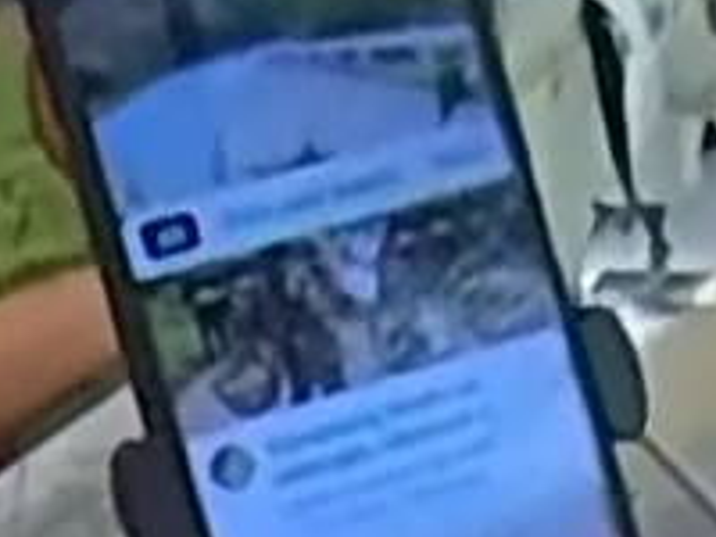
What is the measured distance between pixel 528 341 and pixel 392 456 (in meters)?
0.032

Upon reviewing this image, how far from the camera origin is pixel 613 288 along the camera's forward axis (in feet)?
4.370

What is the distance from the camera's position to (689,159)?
4.274 feet

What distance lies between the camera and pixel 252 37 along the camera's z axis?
1.394 feet

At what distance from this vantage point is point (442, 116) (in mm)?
431

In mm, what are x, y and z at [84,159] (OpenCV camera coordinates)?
(-47, -19, 420)

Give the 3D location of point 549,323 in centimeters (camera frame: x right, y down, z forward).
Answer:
(3.4, 1.0, 43.4)

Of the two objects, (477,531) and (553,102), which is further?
(553,102)

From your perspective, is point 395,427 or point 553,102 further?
point 553,102

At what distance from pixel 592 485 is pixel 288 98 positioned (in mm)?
87

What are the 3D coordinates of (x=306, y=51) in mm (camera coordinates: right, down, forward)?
(-9, -38, 425)

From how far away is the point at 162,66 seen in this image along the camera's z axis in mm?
422

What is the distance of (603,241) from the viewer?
4.257ft

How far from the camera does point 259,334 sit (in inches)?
16.52

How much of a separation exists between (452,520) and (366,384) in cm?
2.9

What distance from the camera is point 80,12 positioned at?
41.9 cm

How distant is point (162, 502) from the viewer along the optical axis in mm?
418

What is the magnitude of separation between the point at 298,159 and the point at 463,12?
0.039 meters
